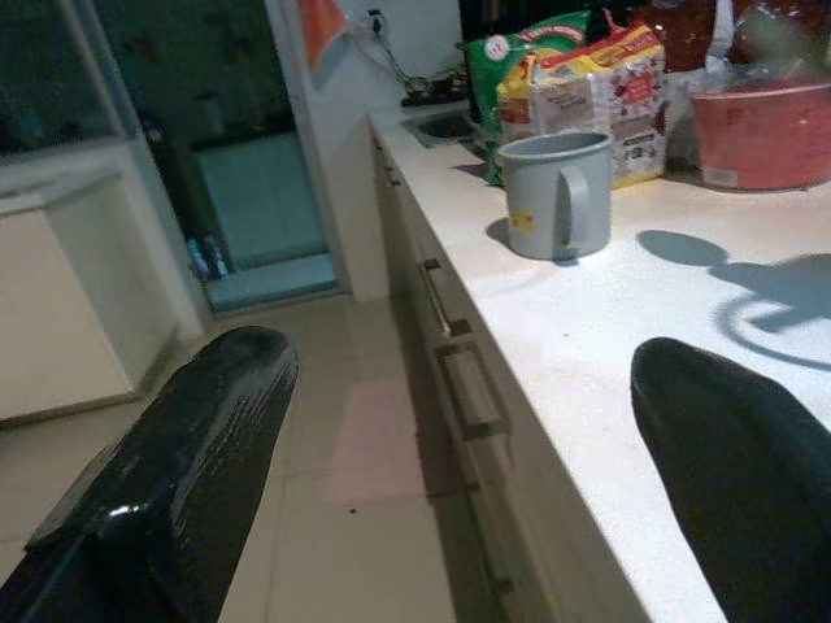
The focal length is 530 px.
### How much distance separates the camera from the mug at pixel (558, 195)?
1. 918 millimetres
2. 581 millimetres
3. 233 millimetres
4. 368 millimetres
4

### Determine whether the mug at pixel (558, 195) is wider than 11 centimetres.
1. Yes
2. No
2

